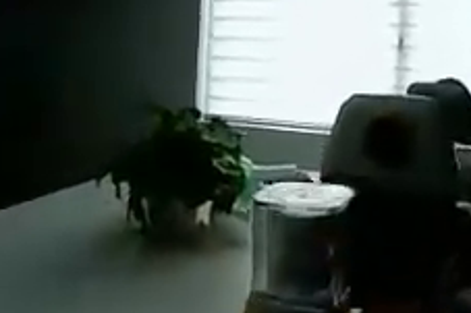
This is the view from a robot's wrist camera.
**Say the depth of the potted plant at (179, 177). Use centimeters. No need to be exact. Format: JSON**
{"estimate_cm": 110}

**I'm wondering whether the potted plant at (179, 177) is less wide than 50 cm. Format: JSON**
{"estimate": true}

